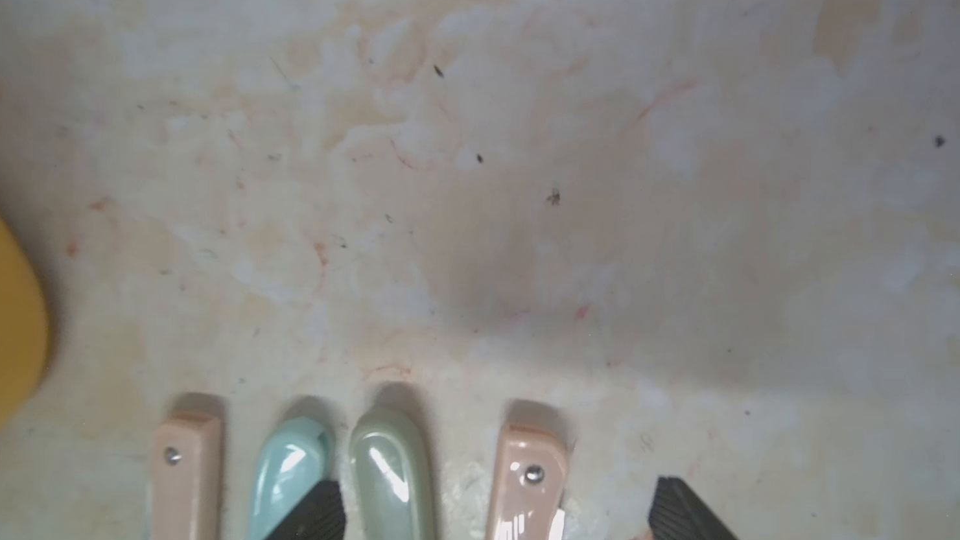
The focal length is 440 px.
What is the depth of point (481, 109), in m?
0.150
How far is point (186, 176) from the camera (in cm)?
16.6
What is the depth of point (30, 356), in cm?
17.3
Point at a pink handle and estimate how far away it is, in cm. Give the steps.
Pixel: (520, 501)
Edges: (489, 514), (552, 523)
Size in the image = √((552 - 489)² + (523 - 514)²) = 64 px
Real size ≈ 2.2 cm
Depth = focal length · real size / size in the image = 440 · 2.2 / 64 = 15.1 cm
